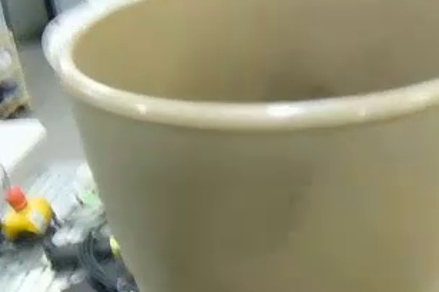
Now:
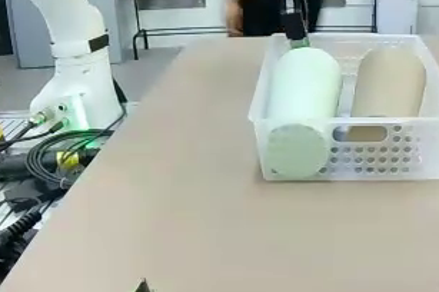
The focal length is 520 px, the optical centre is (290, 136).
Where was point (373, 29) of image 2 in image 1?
hidden
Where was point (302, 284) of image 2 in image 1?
out of view
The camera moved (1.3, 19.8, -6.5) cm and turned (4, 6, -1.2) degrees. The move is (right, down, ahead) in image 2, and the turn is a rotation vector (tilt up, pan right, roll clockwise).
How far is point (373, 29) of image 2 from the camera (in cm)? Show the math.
In image 1: hidden, so can't triangulate
Depth ≈ 424.5 cm
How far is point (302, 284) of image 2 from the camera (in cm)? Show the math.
In image 1: out of view, so can't triangulate
Depth ≈ 37.7 cm
